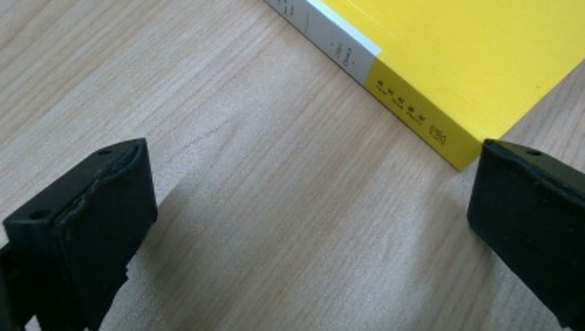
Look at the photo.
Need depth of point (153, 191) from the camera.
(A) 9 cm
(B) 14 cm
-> (A) 9 cm
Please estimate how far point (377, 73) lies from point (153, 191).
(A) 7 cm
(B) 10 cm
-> (A) 7 cm
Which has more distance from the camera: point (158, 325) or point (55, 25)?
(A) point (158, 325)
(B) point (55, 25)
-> (B) point (55, 25)
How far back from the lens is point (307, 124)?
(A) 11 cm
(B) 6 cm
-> (A) 11 cm
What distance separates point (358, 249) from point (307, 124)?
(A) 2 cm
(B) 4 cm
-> (B) 4 cm
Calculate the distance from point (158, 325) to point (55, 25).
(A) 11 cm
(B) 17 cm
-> (A) 11 cm
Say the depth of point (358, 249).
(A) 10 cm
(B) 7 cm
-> (A) 10 cm
